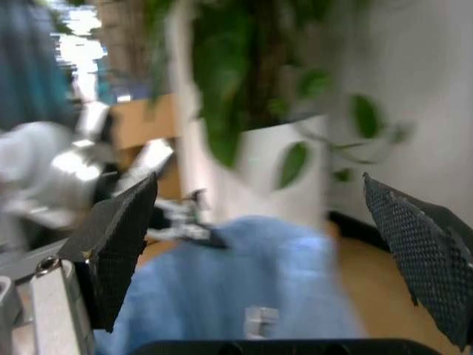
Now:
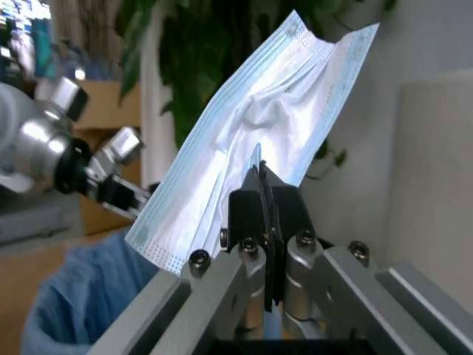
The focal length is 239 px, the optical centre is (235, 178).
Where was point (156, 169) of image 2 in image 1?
[196, 176]
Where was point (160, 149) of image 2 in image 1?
[198, 154]
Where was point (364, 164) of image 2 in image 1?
[436, 135]
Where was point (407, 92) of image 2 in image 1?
out of view
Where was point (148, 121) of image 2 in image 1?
[185, 129]
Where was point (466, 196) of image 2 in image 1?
out of view
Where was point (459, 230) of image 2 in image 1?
out of view
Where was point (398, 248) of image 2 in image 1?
out of view
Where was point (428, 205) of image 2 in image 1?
out of view
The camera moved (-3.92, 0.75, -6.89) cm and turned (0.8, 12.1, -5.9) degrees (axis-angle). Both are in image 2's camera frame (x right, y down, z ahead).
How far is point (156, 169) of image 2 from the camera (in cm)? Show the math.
Match in image 1: (196, 176)
Lens distortion: small
With the camera's turn undone = (196, 176) rotated by (-0.8, -12.1, 5.9) degrees = (142, 172)
Disparity in x = 142 - 156 = -14 px
Pixels from centre = 142 - 235 = -93 px
Depth = (focal length * move right - pixels from centre * move ahead) / disparity = (239 * (-3.92) - (-93) * (-6.89)) / (-14) = (-936.88 - 640.77) / (-14) = -1577.65 / (-14) = 112.7 cm
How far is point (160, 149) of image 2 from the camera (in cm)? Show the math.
Match in image 1: (198, 154)
Lens distortion: small, but non-square pixels can throw off triangulation
Estimated depth ≈ 110.8 cm
